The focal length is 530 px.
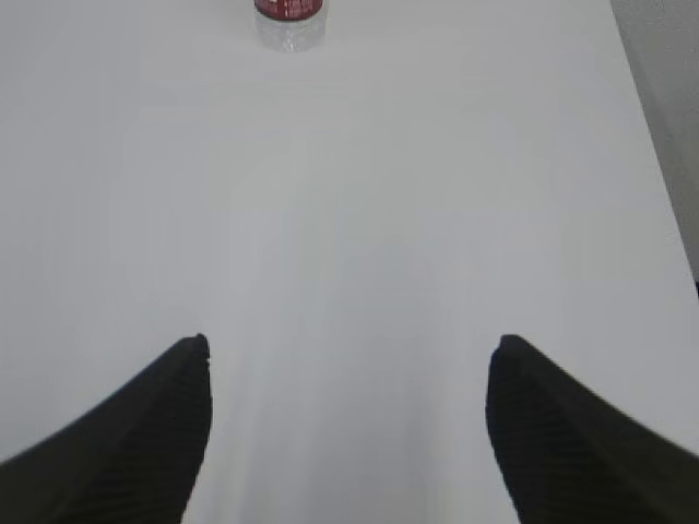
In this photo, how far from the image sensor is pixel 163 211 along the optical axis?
384 millimetres

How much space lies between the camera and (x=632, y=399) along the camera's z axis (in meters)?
0.322

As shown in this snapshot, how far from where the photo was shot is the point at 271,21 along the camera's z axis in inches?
17.61

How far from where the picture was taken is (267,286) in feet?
1.165

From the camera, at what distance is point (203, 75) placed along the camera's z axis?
46.1 cm

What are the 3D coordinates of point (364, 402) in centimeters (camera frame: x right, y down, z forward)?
(0.7, 9.4, 31.6)

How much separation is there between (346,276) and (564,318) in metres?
0.144

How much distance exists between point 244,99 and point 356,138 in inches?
4.04

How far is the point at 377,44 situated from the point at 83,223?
0.291 m

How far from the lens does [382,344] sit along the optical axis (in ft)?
1.103

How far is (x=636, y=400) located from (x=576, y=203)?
14.6 cm

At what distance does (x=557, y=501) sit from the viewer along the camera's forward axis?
86 mm

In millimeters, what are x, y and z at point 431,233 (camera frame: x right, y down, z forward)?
(57, -7, 383)

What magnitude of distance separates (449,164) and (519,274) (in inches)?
4.09

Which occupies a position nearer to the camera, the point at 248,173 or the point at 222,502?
the point at 222,502

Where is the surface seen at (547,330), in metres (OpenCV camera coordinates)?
(0.126, 0.057, 0.346)

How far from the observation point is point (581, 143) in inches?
17.03

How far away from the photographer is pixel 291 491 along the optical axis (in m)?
0.287

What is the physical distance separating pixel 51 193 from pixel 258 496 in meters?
0.259
